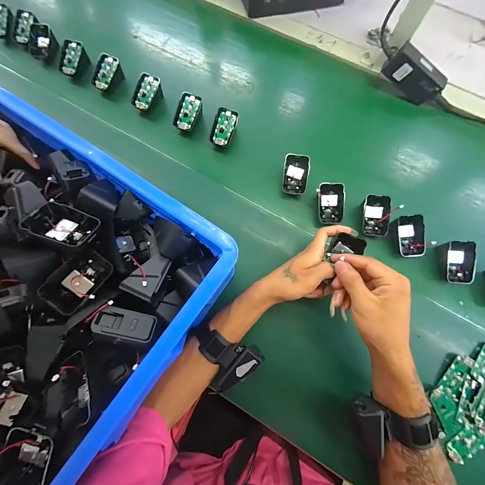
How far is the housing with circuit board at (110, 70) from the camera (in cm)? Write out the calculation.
Edges: (105, 53), (105, 92)
Real size ≈ 8.3 cm
Size in the image = 92 − 53 = 39 px
Focal length ≈ 230 px
Distance from the camera = focal length × real size ÷ size in the image = 230 × 8.3 ÷ 39 = 48.9 cm
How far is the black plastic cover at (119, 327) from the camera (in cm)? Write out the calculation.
Edges: (92, 319), (153, 333)
Real size ≈ 6.8 cm
Size in the image = √((153 − 92)² + (333 − 319)²) = 63 px
Distance from the camera = focal length × real size ÷ size in the image = 230 × 6.8 ÷ 63 = 24.8 cm
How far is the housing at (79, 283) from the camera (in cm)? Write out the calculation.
Edges: (48, 306), (103, 257)
Real size ≈ 8.5 cm
Size in the image = √((103 − 48)² + (306 − 257)²) = 74 px
Distance from the camera = focal length × real size ÷ size in the image = 230 × 8.5 ÷ 74 = 26.4 cm
